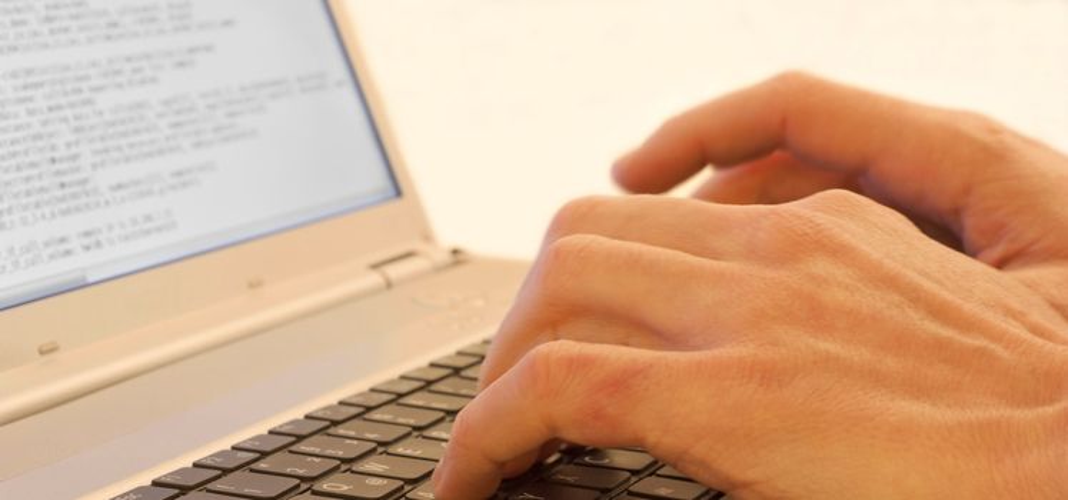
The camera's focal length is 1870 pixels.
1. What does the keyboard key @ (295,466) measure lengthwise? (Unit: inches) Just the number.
0.7
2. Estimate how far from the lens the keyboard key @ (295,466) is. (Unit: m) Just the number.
0.348
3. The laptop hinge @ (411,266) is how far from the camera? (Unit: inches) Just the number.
19.1
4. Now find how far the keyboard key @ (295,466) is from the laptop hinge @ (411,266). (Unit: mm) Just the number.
142
